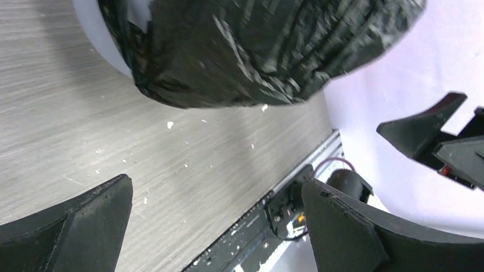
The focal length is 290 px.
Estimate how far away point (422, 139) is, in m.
0.361
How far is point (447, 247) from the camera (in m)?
0.054
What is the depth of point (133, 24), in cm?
22.8
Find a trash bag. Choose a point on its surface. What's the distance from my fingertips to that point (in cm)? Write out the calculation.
Where the fingertips would meet: at (216, 181), depth ≈ 14.9 cm
Trash bag: at (241, 46), depth ≈ 16.6 cm
Ahead = object depth − fingertip depth = 16.6 − 14.9 = 1.7 cm
Right of the fingertips ≈ 1.4 cm
Down from the fingertips ≈ -7.7 cm
Straight-line distance = √(ahead² + right² + down²) = √(1.7² + 1.4² + (-7.7)²) = 8.0 cm
